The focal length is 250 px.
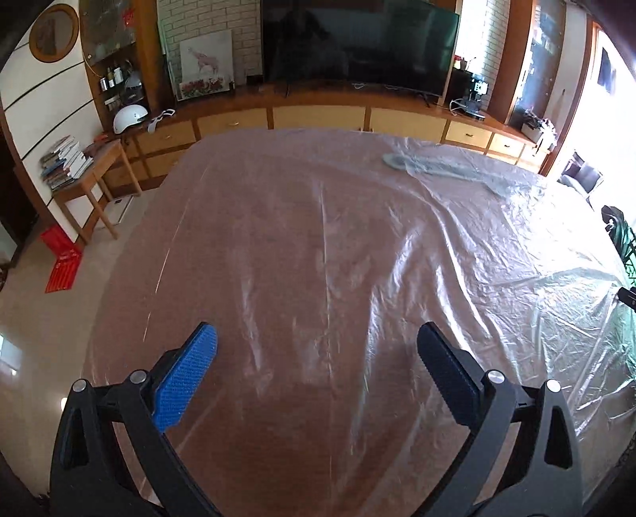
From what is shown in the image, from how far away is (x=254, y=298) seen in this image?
0.121m

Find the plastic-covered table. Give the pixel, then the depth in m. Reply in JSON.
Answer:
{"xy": [318, 247], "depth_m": 0.142}

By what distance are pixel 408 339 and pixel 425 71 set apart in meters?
1.783

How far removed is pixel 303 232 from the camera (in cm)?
14.9

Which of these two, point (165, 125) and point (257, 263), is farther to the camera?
point (165, 125)

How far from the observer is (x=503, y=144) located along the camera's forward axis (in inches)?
53.32

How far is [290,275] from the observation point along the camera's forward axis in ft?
0.428

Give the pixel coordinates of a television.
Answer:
(357, 40)

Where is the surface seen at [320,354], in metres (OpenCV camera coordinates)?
(0.002, 0.043, 0.106)

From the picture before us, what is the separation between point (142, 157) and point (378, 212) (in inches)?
68.91

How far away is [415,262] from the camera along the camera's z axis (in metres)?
0.139

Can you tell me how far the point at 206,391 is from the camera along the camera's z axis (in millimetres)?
91

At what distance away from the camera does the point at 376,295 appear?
12.5 cm

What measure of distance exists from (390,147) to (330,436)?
24.7 cm

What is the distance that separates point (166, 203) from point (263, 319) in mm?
129

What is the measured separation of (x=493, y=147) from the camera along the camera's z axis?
4.563ft

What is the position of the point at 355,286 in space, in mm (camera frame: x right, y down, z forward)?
(21, 14, 128)

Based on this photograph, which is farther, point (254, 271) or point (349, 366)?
point (254, 271)

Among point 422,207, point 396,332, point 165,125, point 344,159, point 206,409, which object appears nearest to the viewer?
point 206,409
